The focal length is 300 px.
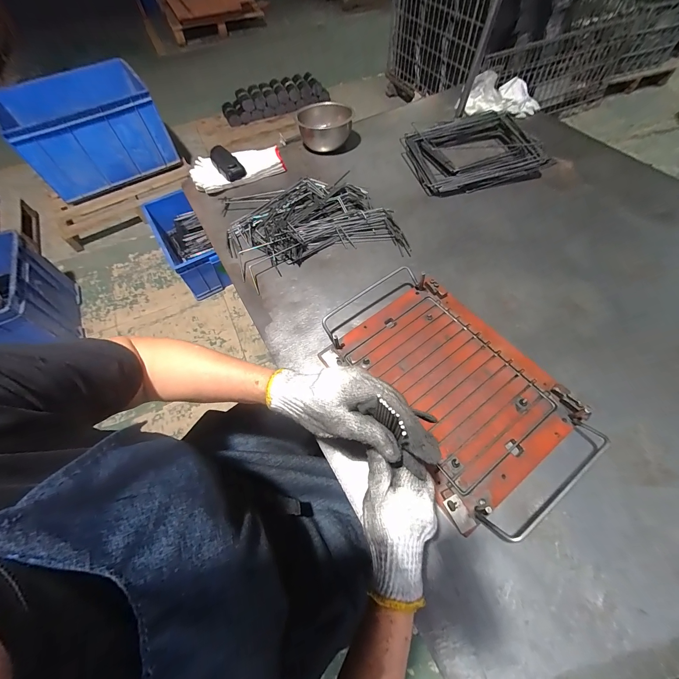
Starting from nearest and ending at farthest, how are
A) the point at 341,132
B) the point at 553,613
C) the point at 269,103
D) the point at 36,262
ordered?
the point at 553,613
the point at 341,132
the point at 36,262
the point at 269,103

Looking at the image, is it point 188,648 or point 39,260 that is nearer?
point 188,648

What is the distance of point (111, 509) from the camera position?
197 mm

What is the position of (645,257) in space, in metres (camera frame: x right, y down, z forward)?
(0.579, -0.155, 0.568)

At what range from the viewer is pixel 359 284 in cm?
54.9

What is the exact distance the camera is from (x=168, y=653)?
0.180 m

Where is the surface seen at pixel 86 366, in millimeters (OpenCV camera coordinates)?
(-226, 24, 268)

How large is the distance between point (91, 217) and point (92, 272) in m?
0.391

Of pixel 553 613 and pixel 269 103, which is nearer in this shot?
pixel 553 613

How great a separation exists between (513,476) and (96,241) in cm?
218.2

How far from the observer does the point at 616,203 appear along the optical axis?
64.9 centimetres

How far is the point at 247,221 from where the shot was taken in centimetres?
63.4

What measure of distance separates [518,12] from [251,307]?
2.249 meters

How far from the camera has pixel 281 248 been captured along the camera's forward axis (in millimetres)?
586

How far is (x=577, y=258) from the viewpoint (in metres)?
0.567

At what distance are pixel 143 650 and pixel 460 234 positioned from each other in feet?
2.242

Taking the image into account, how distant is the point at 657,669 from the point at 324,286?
599 mm

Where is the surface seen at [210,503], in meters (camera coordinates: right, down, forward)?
(-0.113, 0.143, 0.263)

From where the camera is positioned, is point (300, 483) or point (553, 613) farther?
point (300, 483)

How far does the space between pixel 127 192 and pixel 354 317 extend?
1.995m

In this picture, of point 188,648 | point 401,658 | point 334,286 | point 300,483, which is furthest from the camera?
point 334,286

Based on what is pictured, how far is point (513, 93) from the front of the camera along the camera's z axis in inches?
32.49

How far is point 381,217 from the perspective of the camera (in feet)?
1.977
